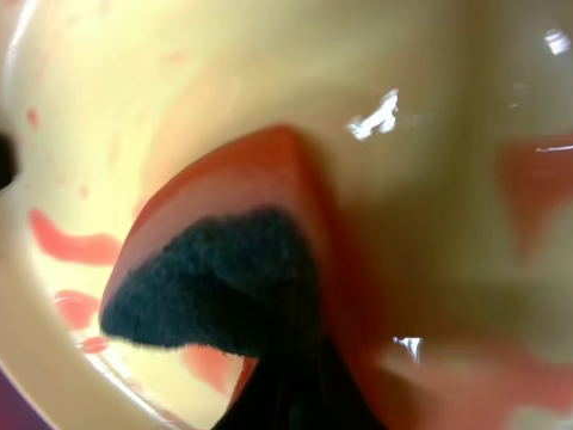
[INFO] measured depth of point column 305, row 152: 8cm.
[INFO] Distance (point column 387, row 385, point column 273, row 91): 8cm.
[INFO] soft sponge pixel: column 225, row 277
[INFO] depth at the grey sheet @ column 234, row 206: Can't see any grey sheet.
